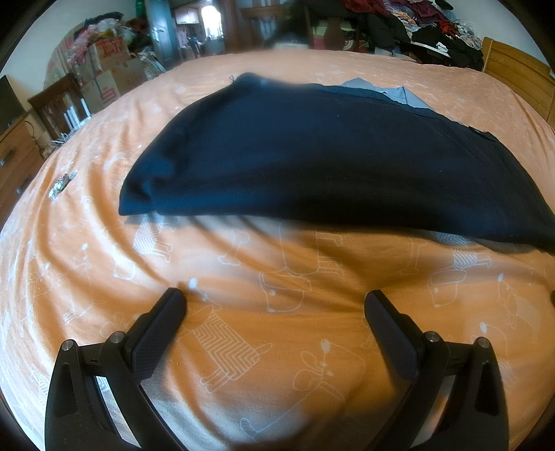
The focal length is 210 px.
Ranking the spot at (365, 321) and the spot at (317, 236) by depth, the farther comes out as the spot at (317, 236).
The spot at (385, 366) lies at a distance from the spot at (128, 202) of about 19 cm.
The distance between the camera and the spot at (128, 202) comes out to 13 cm.
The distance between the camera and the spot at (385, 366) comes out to 8 cm.
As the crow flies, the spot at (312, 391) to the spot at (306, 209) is 10 cm.
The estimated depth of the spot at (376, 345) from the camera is 9 cm.
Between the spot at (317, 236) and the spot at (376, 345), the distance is 7 cm.
